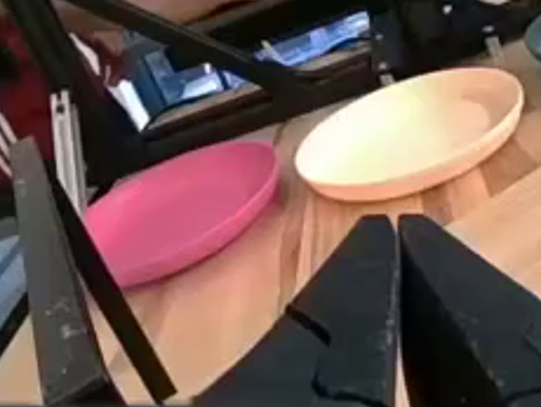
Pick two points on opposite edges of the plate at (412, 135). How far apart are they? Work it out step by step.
True size ≈ 18.2 cm
Edges: (298, 174), (524, 98)
Size in the image = sqrt((524 - 298)^2 + (174 - 98)^2) = 238 px
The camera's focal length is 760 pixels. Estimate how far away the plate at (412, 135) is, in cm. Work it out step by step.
Depth = focal length * true size / size in the image = 760 * 18.2 / 238 = 58.1 cm
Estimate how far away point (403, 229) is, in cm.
9.8
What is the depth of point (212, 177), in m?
0.686
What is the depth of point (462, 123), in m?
0.620
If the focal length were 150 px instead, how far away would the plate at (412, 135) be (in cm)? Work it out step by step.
Depth = focal length * true size / size in the image = 150 * 18.2 / 238 = 11.5 cm
